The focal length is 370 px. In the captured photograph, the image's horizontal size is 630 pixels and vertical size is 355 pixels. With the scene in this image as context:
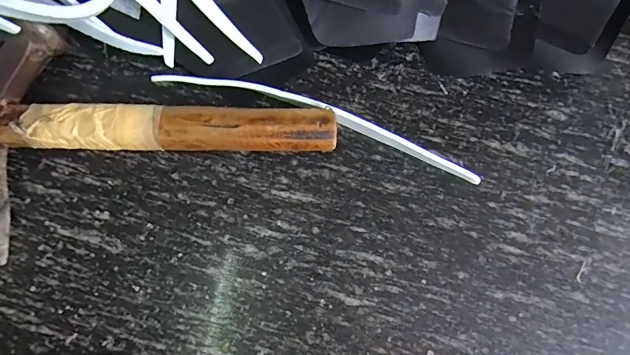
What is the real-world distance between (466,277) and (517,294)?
3.0 centimetres

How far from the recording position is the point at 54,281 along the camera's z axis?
0.208 metres

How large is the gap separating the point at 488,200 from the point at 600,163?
0.078 meters

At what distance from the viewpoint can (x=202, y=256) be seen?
8.35 inches

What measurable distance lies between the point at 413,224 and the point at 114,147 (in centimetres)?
18.1

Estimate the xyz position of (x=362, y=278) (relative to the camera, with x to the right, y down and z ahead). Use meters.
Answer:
(0.027, 0.058, 0.210)

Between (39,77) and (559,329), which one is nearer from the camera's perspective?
(559,329)

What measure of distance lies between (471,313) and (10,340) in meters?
0.254

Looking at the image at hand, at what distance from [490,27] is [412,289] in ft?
0.549

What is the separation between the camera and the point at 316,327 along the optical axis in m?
0.202

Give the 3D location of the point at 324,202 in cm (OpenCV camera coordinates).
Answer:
(0.6, 1.5, 22.1)

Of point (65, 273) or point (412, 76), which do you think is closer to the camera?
point (65, 273)

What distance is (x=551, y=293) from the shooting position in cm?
20.9

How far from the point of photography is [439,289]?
209mm

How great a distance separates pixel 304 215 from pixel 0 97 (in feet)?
0.619

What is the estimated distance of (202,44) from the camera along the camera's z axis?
236 millimetres

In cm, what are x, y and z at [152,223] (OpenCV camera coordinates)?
(-9.7, 2.7, 21.7)

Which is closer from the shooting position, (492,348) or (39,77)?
(492,348)

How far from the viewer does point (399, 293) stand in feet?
0.683

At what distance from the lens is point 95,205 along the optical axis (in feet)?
0.722

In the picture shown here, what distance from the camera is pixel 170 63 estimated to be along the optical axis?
0.778 ft
